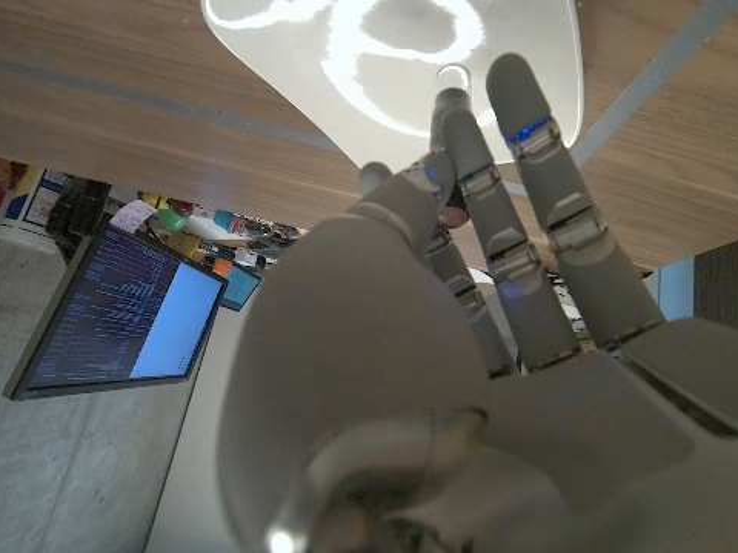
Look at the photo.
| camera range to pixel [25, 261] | 1.195 metres |
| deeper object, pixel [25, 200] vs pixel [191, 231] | pixel [191, 231] |
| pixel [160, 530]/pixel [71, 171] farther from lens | pixel [160, 530] |
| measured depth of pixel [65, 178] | 0.990 metres |
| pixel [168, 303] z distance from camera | 1.098 metres |
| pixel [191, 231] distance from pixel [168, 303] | 0.307 metres |
